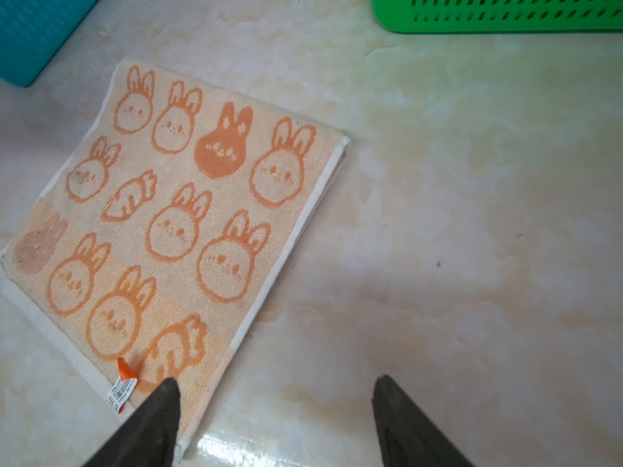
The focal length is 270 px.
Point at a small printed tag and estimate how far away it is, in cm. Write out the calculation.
Pixel: (117, 395)
Edge pixels: (114, 410), (128, 366)
Apparent size = √((128 − 114)² + (410 − 366)²) = 46 px
Actual size ≈ 3.3 cm
Depth = focal length × actual size ÷ apparent size = 270 × 3.3 ÷ 46 = 19.4 cm
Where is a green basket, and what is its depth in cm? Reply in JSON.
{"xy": [415, 22], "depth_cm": 21.1}
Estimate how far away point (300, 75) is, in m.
0.244
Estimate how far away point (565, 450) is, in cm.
13.3
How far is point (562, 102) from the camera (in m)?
0.182
